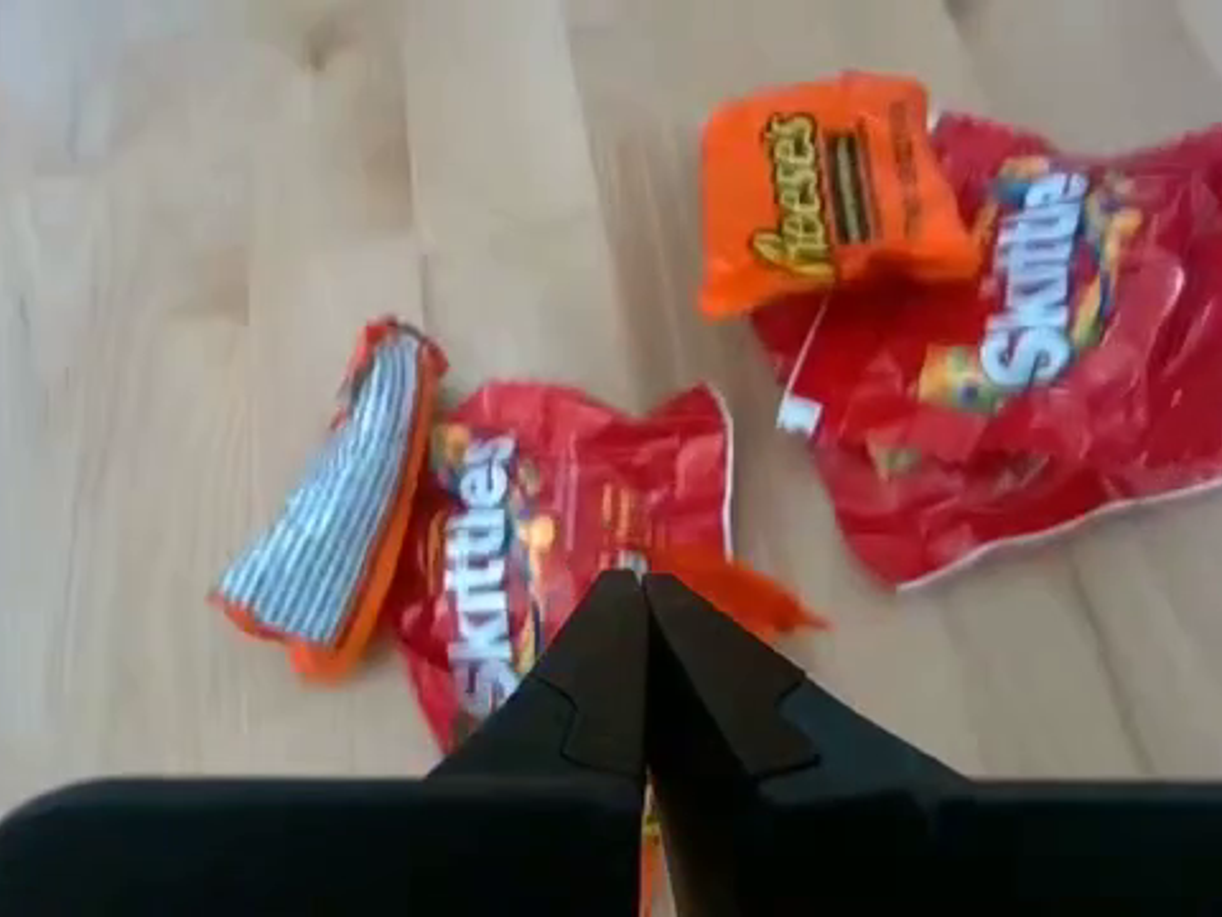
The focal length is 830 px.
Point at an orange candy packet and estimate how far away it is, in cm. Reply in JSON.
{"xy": [833, 212], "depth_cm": 17.0}
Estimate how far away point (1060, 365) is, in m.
0.15
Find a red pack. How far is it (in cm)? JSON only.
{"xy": [1060, 360], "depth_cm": 14.7}
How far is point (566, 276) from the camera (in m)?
0.21
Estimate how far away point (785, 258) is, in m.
0.17
